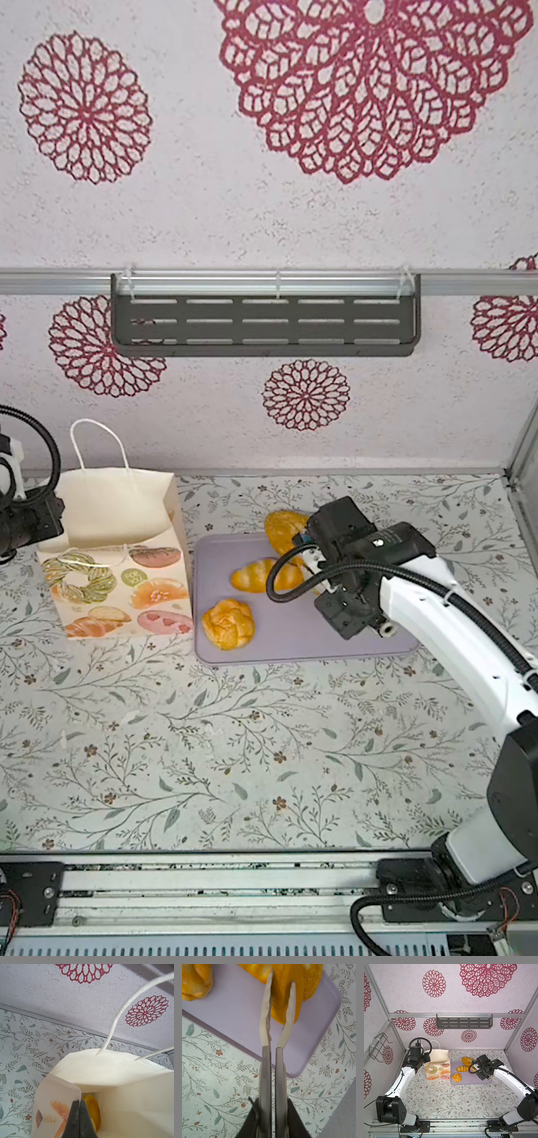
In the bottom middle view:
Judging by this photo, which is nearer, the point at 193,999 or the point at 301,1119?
the point at 193,999

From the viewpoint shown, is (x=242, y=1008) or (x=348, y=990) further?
(x=348, y=990)

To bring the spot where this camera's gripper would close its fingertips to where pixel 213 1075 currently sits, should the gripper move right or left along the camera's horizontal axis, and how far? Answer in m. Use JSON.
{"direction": "left", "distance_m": 0.132}

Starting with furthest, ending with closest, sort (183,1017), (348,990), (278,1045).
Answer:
(348,990)
(183,1017)
(278,1045)

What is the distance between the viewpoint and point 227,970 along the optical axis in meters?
0.197

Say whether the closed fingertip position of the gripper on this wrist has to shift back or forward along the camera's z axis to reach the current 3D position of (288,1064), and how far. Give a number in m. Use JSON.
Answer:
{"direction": "forward", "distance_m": 0.178}

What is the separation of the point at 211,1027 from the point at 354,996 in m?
0.418

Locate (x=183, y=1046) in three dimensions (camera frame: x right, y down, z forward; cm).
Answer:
(-17.3, -0.9, 20.8)

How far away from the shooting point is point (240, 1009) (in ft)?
0.712

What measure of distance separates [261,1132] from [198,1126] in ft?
0.878

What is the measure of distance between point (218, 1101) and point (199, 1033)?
0.510ft

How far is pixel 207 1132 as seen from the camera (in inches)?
10.03

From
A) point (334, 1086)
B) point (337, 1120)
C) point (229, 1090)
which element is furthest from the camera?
point (337, 1120)

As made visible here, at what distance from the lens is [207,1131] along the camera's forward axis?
254mm

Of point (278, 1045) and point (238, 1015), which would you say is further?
point (238, 1015)

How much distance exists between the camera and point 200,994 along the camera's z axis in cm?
17.3

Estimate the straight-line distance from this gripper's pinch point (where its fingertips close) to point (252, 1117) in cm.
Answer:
2.9

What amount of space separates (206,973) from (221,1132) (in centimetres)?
33.4

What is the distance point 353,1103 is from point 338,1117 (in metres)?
0.081

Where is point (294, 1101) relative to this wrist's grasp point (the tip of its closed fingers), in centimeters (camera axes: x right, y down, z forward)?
(7.9, 9.9, 21.1)

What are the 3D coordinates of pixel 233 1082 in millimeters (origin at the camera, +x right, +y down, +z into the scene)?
(-87, 73, 247)

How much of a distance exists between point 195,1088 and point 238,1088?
0.094 metres

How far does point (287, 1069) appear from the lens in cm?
27.6

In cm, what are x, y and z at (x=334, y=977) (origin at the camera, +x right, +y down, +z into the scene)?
(18.8, -19.6, 26.3)

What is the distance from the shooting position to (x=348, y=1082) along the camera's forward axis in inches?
13.99

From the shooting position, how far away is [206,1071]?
227mm

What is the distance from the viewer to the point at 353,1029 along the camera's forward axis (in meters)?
0.315
